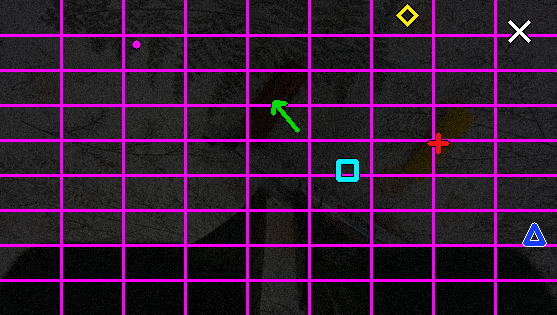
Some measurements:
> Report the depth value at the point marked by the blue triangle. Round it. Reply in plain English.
Close to 18 centimetres.
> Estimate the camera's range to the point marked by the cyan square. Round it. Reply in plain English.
It's 16 centimetres away.
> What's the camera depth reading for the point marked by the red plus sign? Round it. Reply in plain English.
14 centimetres from the camera.
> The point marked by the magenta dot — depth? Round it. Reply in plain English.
13 centimetres, roughly.
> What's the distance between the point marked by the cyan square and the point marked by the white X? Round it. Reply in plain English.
10 centimetres
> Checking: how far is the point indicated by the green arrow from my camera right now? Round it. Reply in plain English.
Its depth is about 13 centimetres.
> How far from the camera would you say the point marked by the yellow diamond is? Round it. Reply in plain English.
Roughly 13 centimetres.
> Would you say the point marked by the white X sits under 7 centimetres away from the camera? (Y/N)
N
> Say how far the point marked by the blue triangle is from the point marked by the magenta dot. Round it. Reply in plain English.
About 25 centimetres, straight-line.
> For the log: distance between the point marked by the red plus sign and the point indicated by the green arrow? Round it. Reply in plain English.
Around 8 centimetres.
